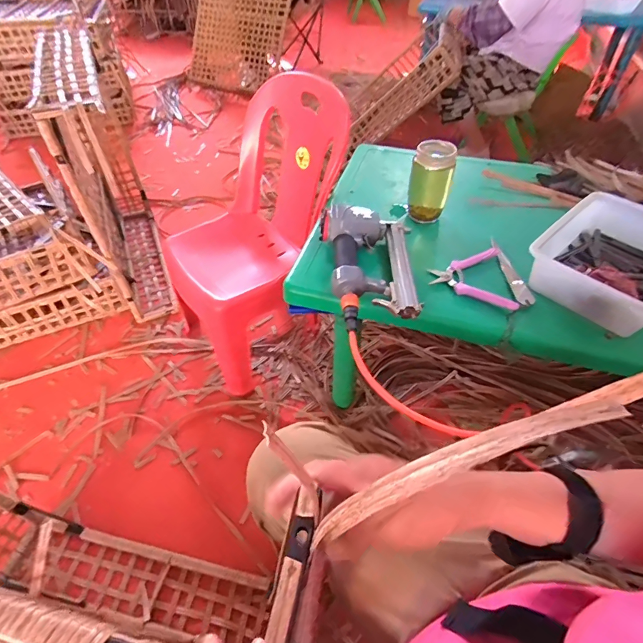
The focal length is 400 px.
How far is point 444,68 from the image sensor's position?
5.810 feet

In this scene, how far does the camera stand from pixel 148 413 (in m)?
1.033

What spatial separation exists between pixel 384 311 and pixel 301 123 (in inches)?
22.40

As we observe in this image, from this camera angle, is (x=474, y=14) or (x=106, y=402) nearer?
(x=106, y=402)

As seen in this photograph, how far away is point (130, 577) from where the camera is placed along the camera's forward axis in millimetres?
793

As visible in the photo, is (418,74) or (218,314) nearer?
(218,314)

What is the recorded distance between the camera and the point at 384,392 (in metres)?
0.518

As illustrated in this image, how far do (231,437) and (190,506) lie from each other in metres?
0.186

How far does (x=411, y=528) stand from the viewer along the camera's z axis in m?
0.280

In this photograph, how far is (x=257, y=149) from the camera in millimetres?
1013

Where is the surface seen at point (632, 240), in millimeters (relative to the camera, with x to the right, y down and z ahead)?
(612, -160, 787)

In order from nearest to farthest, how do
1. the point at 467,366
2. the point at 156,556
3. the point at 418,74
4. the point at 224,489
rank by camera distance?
the point at 156,556, the point at 224,489, the point at 467,366, the point at 418,74

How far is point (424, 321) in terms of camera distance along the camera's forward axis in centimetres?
65.0

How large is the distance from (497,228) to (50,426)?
3.965 feet

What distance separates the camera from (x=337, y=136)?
33.18 inches

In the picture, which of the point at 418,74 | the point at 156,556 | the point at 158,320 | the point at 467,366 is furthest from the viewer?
the point at 418,74

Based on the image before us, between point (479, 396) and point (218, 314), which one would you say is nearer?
point (218, 314)

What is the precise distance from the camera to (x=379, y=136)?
1886mm

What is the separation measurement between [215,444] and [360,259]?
0.598 meters

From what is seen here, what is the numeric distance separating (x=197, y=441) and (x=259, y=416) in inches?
6.48

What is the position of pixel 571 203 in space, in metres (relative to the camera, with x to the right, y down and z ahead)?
(0.577, -0.273, 0.922)

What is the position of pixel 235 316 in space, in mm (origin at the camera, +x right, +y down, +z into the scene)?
(-195, -12, 904)

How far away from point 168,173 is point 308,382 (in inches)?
56.11
